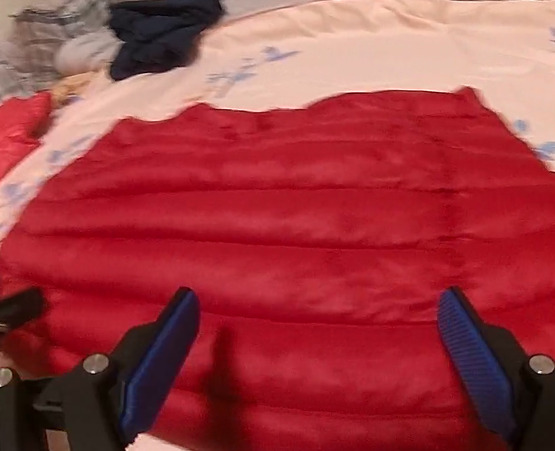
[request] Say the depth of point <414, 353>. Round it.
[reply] 12 centimetres
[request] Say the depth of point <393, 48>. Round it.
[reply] 52 centimetres
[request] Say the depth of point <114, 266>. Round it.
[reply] 17 centimetres
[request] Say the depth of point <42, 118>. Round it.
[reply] 68 centimetres
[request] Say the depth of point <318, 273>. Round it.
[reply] 14 centimetres
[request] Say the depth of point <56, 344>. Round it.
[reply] 17 centimetres
